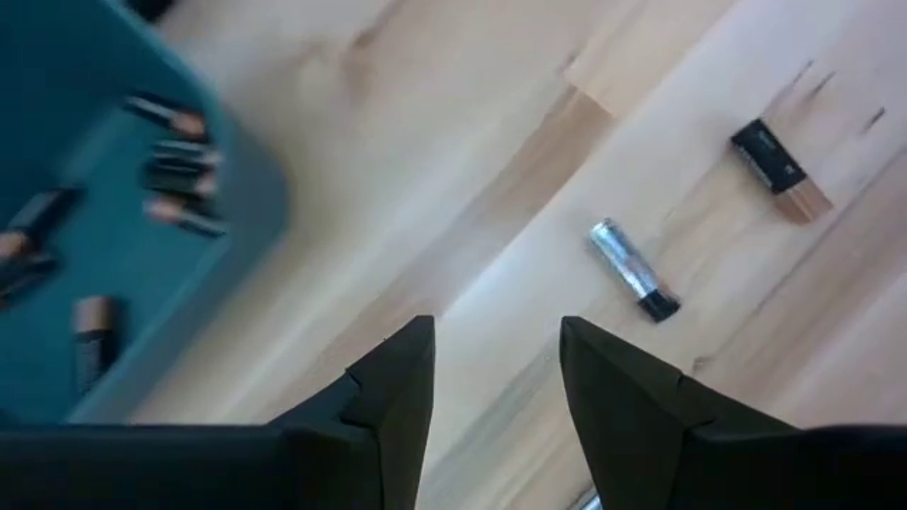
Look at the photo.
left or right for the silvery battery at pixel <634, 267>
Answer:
right
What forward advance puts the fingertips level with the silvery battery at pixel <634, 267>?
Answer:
9.4 centimetres
